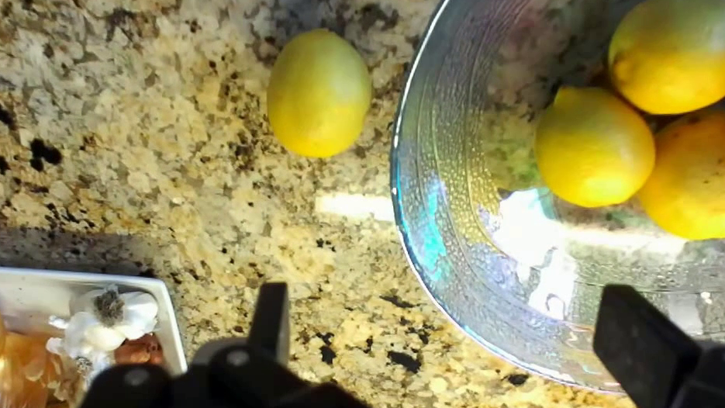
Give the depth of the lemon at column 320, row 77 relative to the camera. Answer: 0.296 m.
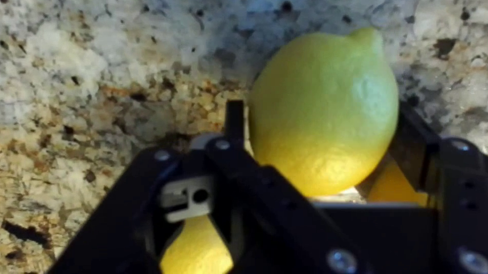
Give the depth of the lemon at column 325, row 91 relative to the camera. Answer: 0.133 m.
